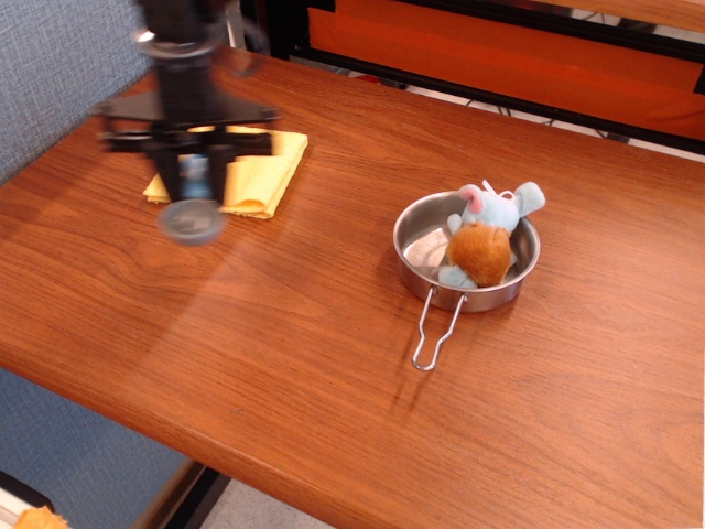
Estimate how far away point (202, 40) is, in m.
0.341
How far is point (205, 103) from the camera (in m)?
0.364
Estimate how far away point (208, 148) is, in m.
0.393
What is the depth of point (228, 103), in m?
0.386
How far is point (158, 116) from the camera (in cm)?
37.2
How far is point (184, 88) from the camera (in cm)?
35.7
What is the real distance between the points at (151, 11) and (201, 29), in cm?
2.5
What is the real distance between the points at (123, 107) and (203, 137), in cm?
4.6
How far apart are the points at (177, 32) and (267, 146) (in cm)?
8.5
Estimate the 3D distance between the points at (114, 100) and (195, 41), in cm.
7.4
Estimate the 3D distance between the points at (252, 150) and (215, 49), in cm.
6.8
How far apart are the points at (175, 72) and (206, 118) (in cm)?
3.1
